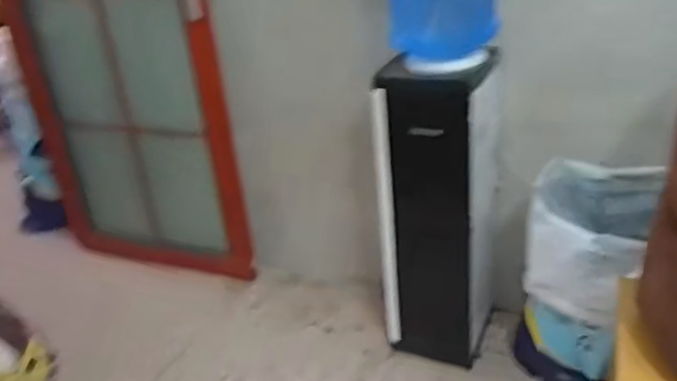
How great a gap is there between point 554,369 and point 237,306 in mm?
1011

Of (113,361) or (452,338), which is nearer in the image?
(452,338)

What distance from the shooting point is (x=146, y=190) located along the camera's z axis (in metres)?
2.214

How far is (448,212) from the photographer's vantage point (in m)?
1.470

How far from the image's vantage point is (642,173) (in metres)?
1.371

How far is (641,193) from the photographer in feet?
4.482

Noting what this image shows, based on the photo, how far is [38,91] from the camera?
85.33 inches

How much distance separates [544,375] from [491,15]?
892 mm

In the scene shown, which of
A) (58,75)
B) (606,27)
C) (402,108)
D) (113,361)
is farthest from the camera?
(58,75)

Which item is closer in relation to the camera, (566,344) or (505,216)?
(566,344)

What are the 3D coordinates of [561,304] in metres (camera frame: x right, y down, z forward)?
(0.480, 0.245, 1.315)

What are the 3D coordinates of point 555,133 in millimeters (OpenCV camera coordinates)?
(598, -158, 1684)

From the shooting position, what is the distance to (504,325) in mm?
1733

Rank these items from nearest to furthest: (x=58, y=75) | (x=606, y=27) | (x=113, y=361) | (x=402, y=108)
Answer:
1. (x=402, y=108)
2. (x=606, y=27)
3. (x=113, y=361)
4. (x=58, y=75)

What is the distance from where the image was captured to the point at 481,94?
136.1 centimetres

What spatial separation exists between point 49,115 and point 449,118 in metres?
1.589

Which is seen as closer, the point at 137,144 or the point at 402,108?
the point at 402,108

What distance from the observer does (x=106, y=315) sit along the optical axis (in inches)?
80.27

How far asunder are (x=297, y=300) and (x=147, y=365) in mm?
497

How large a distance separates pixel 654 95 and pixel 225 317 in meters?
1.415

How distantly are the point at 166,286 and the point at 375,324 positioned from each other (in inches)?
29.97

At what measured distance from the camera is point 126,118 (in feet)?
6.946

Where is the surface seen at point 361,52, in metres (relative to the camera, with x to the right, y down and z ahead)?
(0.061, -0.375, 1.657)
